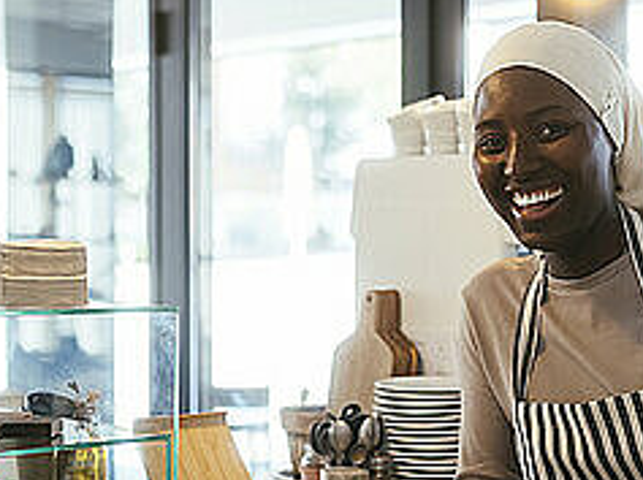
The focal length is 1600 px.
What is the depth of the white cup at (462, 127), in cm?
270.6
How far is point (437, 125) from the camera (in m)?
2.752
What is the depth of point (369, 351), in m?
2.697
